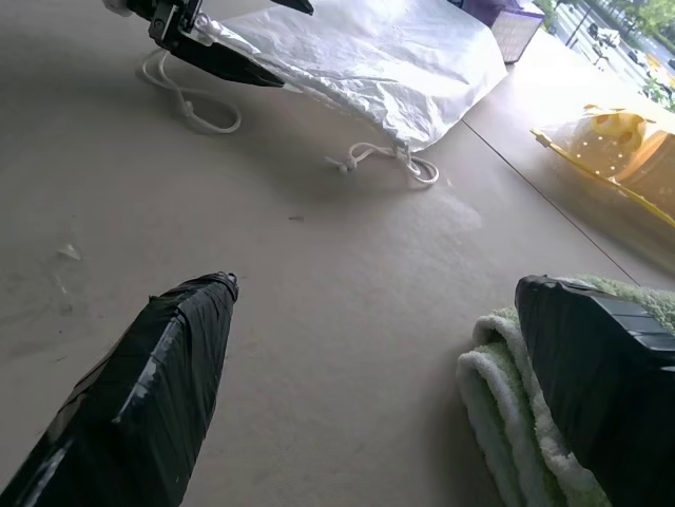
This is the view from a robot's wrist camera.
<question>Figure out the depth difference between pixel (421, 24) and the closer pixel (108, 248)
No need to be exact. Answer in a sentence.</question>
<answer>With pixel (108, 248) set to zero depth, pixel (421, 24) sits at 219 millimeters.</answer>
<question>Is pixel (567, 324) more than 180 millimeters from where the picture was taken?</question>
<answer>no</answer>
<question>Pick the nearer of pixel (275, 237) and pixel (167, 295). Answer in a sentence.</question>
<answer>The nearer to the camera, of pixel (275, 237) and pixel (167, 295), is pixel (167, 295).</answer>
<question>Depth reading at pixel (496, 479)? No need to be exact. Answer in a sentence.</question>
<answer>The camera is separated from pixel (496, 479) by 172 millimeters.</answer>
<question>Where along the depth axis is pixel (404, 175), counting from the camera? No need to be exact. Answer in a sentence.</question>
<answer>The estimated depth of pixel (404, 175) from the camera is 306 millimeters.</answer>
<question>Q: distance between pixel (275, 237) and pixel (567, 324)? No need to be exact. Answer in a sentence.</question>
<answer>Going straight from pixel (275, 237) to pixel (567, 324) covers 168 millimeters.</answer>
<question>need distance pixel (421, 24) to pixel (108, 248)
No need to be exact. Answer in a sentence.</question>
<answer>The Euclidean distance from pixel (421, 24) to pixel (108, 248) measures 370 millimeters.</answer>
